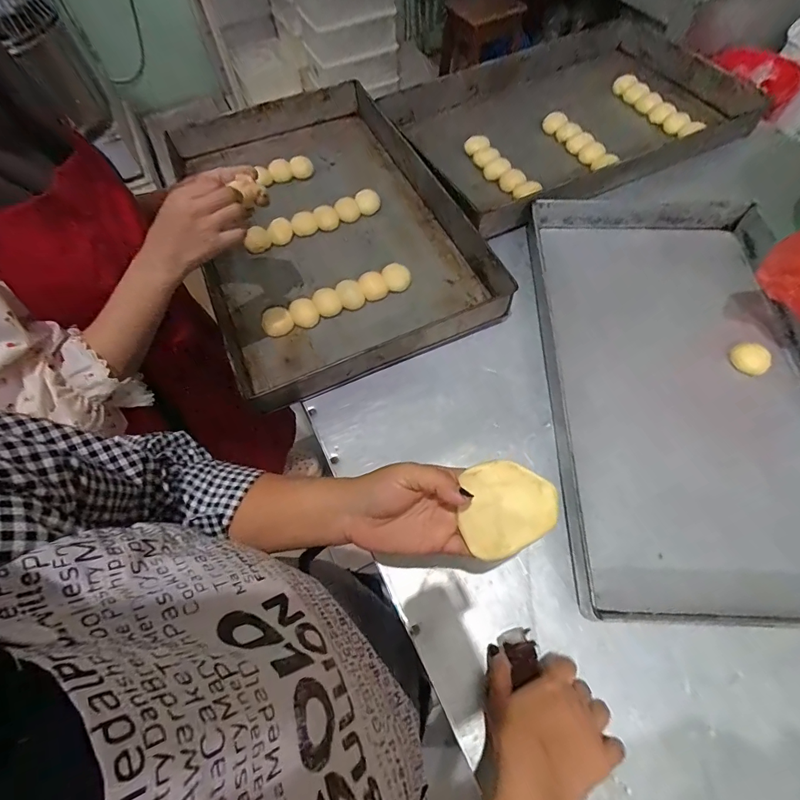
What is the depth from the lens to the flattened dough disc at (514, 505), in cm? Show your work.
Edge pixels: (498, 460), (498, 562)
Physical size across the line of sight: about 8.3 cm
Size in pixels = 562 - 460 = 102 px
Focal length: about 420 px
Distance = focal length * physical size / size in pixels = 420 * 8.3 / 102 = 34.2 cm
